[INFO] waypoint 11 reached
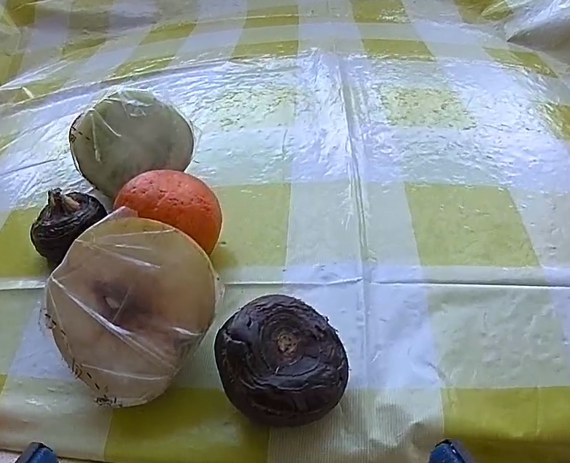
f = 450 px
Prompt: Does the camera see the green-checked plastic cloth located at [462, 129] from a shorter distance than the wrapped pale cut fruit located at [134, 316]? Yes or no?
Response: no

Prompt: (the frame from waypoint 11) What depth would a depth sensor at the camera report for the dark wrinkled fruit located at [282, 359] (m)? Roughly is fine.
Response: 0.13

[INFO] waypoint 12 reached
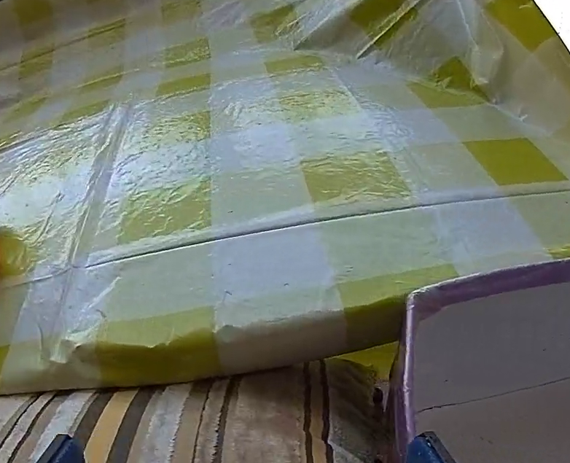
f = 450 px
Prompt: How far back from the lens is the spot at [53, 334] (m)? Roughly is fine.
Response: 0.20

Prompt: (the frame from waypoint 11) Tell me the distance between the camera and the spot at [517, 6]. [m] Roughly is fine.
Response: 0.38

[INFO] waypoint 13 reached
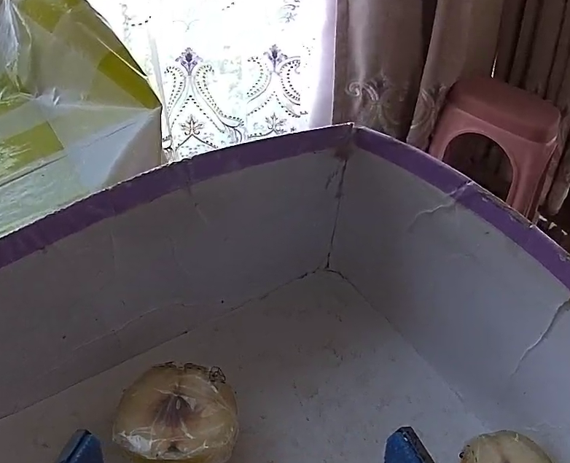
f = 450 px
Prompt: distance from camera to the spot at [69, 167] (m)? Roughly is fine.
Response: 0.22

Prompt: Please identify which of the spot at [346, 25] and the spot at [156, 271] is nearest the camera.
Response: spot at [156, 271]

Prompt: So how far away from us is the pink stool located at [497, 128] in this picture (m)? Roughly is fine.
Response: 0.95

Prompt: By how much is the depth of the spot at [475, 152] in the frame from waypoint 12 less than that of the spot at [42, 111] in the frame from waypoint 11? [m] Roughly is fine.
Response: 0.07

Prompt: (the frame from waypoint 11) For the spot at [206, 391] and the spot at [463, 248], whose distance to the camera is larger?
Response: spot at [463, 248]

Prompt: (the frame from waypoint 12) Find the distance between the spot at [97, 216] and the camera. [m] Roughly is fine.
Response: 0.27

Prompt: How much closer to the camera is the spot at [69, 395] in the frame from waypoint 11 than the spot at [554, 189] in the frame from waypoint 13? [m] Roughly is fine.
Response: 1.17

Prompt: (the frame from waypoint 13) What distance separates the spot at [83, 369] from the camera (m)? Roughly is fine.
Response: 0.24

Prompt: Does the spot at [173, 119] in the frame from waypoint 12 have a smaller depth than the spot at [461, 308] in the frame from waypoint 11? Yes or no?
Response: no

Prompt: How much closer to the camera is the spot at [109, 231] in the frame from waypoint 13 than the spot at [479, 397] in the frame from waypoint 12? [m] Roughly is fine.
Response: 0.05

